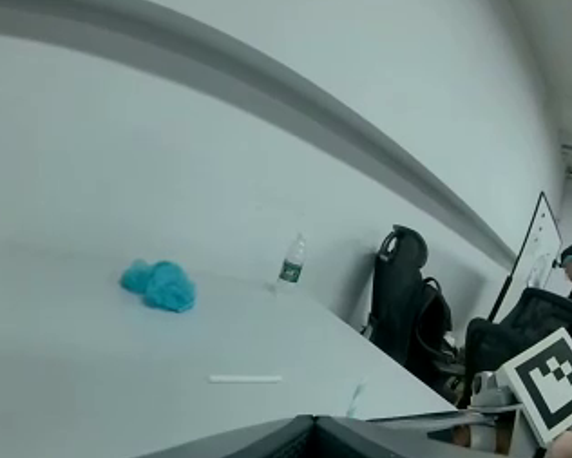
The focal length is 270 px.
Estimate the camera's range to the spot at <536, 152>. Answer in meters. Roughly is fine. 2.0
The spot at <525, 410> — depth? Answer in meters. Roughly is fine. 0.1
Tell me how far it is between the spot at <525, 410> and the spot at <151, 55>. Answer in meters. Roughly is fine. 1.1
Find the depth of the spot at <333, 305>. Answer in meters. Roughly is fine. 1.4
Measure the spot at <426, 160> to the spot at <333, 305>, straight line. Answer in meters. Roughly is fine. 0.9
Is it the spot at <426, 160> or the spot at <263, 183> that's closer to the camera? spot at <263, 183>
what depth is the spot at <310, 225> at
Answer in meters. Roughly is fine. 1.2
Compute the depth of the spot at <151, 55> in camera coordinates. Answer in meters. Roughly is fine. 0.8
